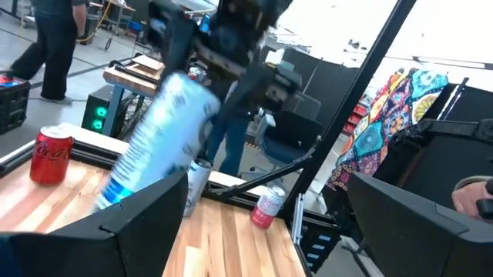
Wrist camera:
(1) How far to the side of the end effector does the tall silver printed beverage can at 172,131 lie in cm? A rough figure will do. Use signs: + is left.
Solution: 7
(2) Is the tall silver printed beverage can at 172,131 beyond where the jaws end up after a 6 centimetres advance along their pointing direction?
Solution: Yes.
